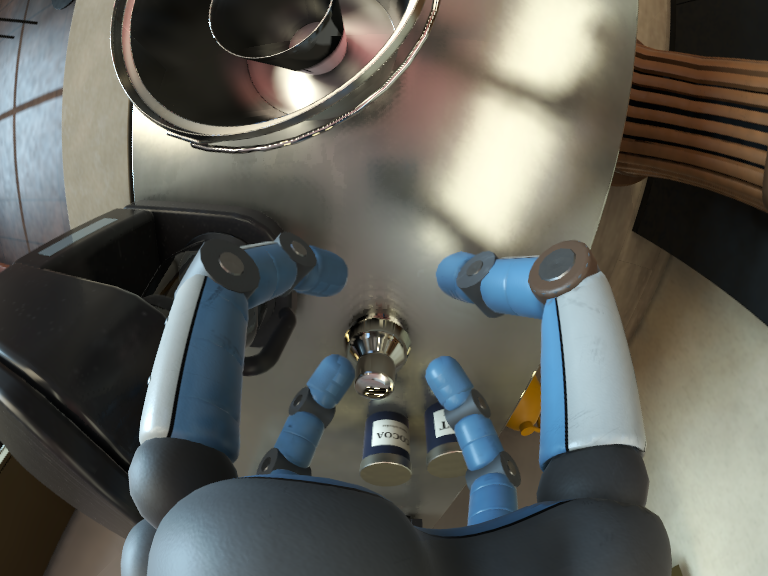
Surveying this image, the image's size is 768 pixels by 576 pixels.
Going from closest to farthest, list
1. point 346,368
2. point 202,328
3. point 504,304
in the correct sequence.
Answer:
point 202,328
point 504,304
point 346,368

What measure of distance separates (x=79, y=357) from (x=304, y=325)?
31.1cm

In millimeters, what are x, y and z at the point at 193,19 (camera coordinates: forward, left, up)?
(161, 151, 213)

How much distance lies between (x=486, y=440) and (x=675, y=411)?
176.7 centimetres

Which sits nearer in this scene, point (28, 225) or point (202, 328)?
point (202, 328)

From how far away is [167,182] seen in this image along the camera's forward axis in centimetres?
32.7

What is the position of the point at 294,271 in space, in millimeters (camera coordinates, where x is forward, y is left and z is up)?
(119, 34, 6)

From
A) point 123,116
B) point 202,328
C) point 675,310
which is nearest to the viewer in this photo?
point 202,328

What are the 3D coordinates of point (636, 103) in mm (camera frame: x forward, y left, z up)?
(622, -730, 534)

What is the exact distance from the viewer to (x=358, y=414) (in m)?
0.494

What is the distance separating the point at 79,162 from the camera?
0.996 feet

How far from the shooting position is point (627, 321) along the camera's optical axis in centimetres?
147.4

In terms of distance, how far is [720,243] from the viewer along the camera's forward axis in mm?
689

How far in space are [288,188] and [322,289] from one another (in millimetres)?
234

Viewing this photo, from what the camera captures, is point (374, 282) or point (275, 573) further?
point (374, 282)

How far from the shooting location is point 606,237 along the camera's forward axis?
1262mm

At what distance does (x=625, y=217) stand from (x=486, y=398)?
4.367 ft

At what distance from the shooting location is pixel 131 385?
0.126 m

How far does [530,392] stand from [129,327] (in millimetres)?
1605

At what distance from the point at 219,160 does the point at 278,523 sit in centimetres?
38.1

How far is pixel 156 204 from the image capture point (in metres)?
0.317

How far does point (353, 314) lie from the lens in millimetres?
405

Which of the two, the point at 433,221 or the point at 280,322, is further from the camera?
the point at 433,221
